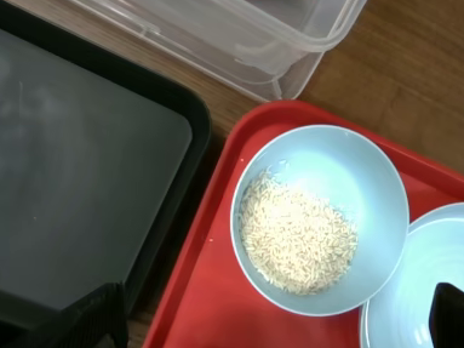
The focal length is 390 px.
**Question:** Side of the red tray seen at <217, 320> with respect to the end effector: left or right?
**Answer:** Left!

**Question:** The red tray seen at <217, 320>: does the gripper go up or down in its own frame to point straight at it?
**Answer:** In the gripper's own frame, the vertical direction toward the red tray seen at <217, 320> is down.

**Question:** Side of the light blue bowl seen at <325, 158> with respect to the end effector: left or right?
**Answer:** Right!

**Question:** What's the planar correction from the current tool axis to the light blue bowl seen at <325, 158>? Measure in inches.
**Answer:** It's 1.3 in right and 1.9 in down in the gripper's frame.

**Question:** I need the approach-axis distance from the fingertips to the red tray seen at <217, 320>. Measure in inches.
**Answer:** 5.0 in or so.

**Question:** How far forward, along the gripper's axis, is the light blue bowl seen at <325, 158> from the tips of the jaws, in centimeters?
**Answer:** 18.9 cm along the approach axis.

